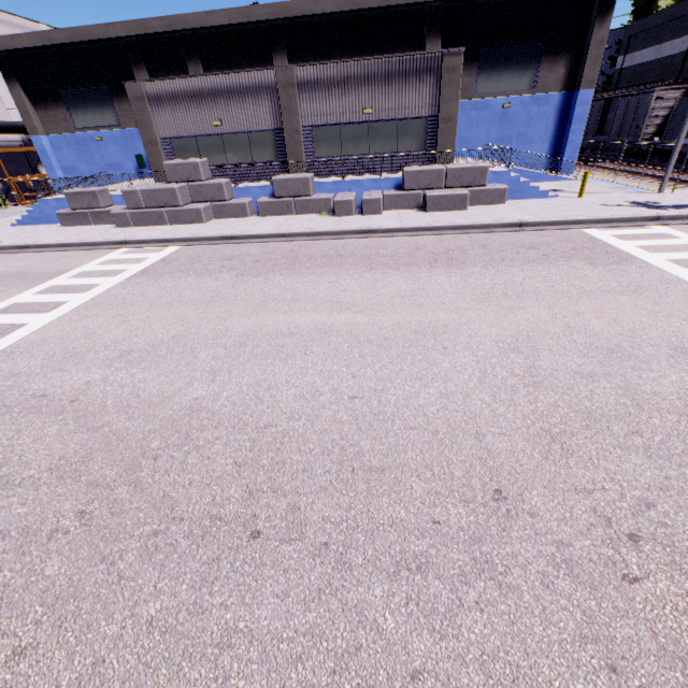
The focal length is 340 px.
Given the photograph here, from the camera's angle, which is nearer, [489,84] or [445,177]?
[445,177]

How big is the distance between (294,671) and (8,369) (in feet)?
26.4

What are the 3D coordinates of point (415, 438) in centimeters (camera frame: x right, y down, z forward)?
(99, 130, 477)

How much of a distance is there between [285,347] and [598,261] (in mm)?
9508

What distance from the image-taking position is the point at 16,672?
287 centimetres

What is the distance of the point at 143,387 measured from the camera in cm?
620

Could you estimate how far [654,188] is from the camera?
18547mm

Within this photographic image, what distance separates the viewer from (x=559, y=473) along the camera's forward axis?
13.6ft

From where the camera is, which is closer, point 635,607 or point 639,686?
point 639,686

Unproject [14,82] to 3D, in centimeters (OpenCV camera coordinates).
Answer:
(-2395, -1902, 2500)

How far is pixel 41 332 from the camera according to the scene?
8.43m

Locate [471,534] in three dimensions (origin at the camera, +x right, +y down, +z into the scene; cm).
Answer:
(133, 199, 359)

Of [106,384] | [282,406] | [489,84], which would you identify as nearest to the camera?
[282,406]

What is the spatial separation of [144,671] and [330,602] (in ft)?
5.18

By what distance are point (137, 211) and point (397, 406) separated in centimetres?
1842

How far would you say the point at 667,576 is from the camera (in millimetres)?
3154

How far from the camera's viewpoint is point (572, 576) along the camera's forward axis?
10.5 feet

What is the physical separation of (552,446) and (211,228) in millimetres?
16505

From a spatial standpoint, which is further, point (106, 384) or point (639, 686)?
point (106, 384)

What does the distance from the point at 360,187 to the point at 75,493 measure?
57.1 feet

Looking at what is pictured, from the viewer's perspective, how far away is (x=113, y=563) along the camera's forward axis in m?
3.58

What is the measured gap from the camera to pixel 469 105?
23781mm

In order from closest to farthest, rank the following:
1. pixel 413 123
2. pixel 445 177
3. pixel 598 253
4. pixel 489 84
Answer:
pixel 598 253 → pixel 445 177 → pixel 413 123 → pixel 489 84
